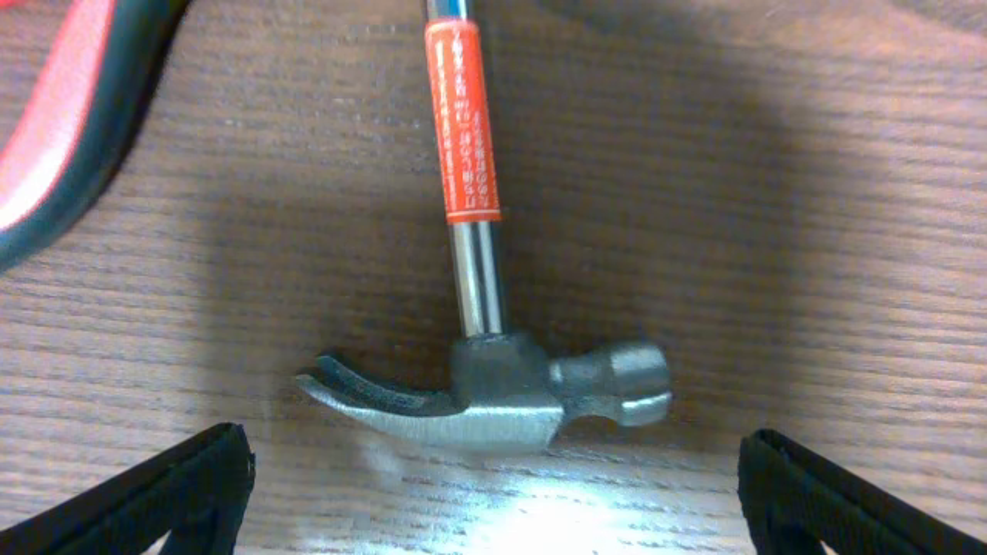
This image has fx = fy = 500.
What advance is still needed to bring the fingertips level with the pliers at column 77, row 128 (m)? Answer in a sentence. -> Along where the gripper points, the separation between its tips and the pliers at column 77, row 128 is 0.021 m.
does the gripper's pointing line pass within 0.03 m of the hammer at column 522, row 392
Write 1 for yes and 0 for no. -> 1
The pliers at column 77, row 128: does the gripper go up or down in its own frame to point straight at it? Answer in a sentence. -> To aim directly at the pliers at column 77, row 128, the end effector must shift, in its own frame, up.
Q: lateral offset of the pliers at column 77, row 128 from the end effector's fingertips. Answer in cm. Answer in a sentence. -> The lateral shift required before the jaws line up with the pliers at column 77, row 128 is 7.5 cm left.
